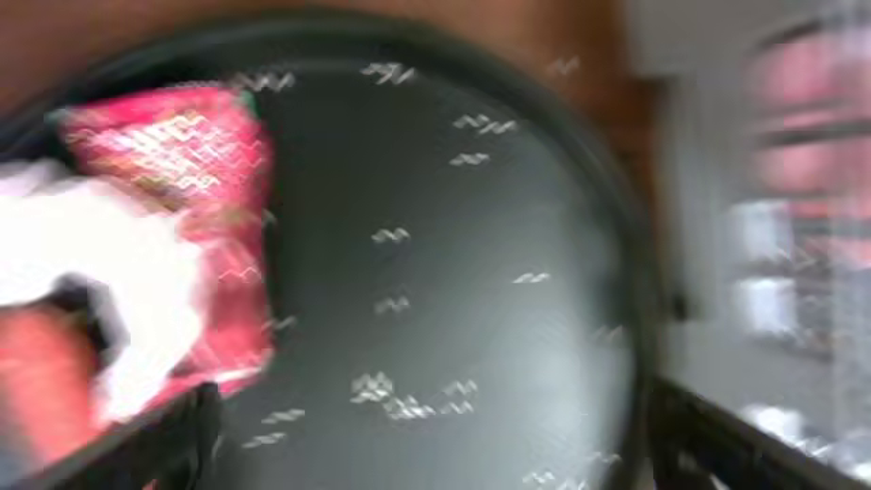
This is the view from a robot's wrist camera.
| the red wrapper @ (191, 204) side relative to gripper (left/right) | left |
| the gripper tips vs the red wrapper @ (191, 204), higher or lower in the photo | lower |
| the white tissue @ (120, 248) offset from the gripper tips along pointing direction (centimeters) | 7.0 |
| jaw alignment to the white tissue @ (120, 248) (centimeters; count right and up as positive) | (-11.3, 0.2) |
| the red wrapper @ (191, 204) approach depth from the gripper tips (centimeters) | 9.0 |
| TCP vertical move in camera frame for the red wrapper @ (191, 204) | up |
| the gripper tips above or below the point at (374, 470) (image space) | above |
